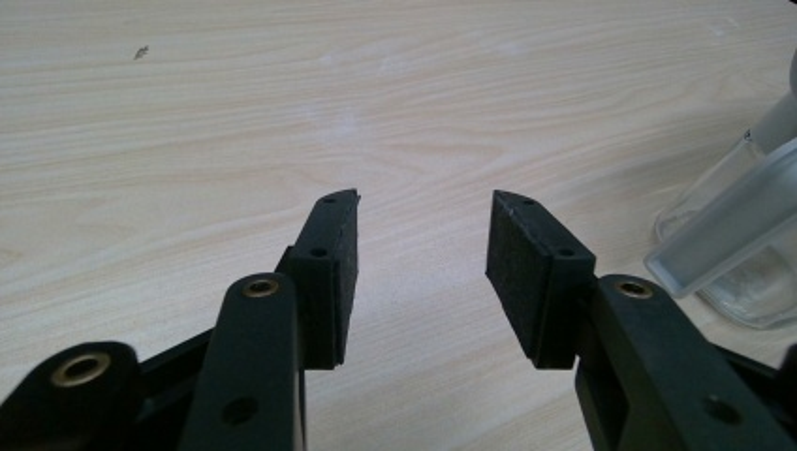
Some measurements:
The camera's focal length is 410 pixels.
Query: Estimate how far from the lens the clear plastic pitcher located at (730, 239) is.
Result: 15 centimetres
